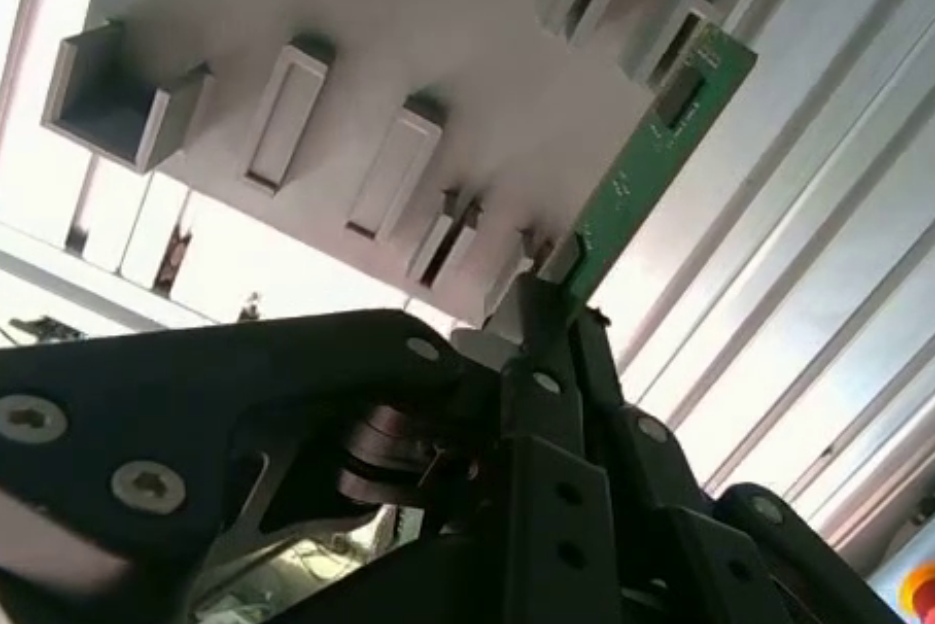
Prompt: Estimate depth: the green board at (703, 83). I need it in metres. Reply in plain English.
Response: 0.161m or so.

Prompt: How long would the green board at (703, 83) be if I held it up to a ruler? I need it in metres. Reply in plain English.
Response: My estimate is 0.058m.

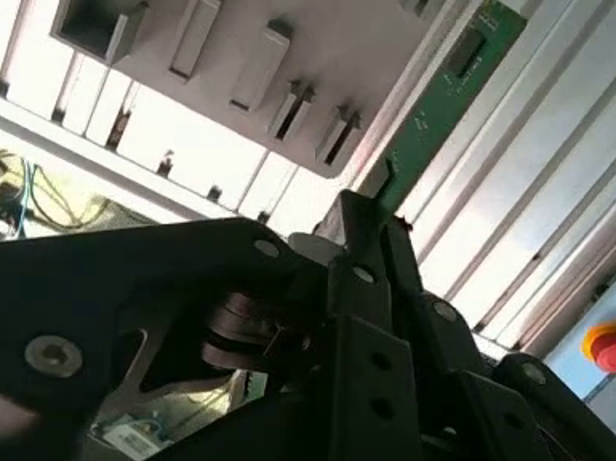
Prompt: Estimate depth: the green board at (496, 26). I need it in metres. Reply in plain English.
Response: 0.159m or so.

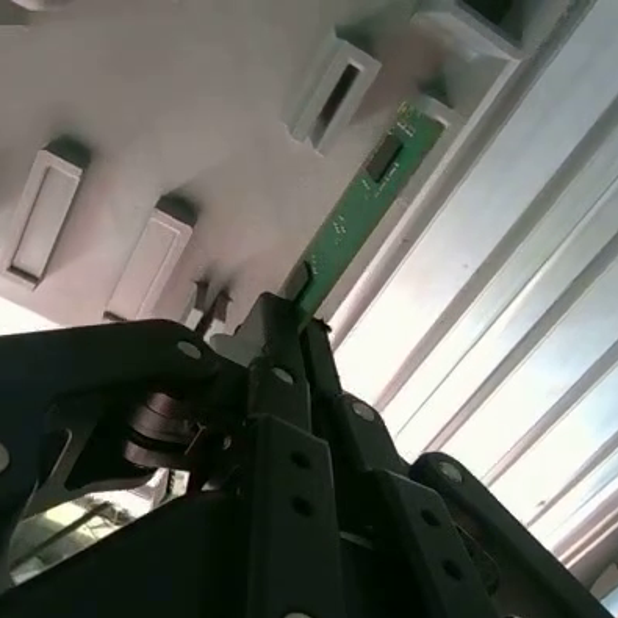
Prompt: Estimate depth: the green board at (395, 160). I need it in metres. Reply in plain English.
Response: 0.162m or so.

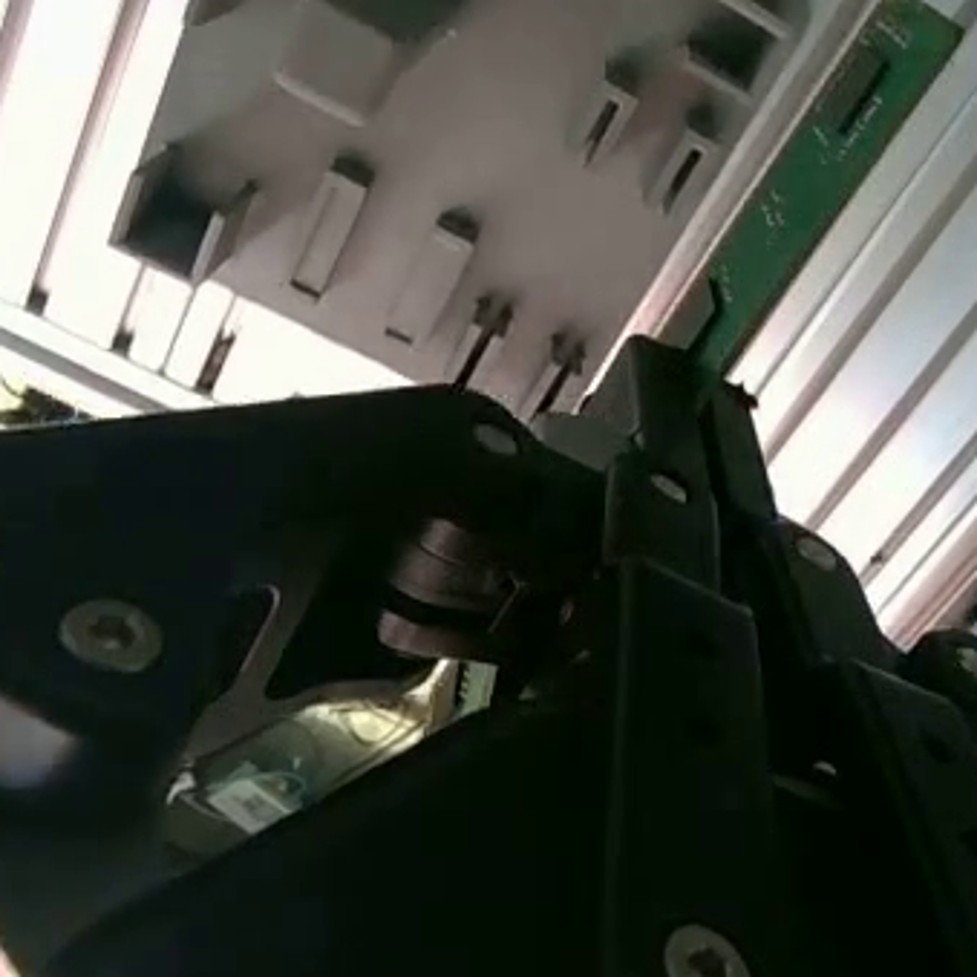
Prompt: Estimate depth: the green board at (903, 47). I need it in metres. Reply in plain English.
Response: 0.160m or so.

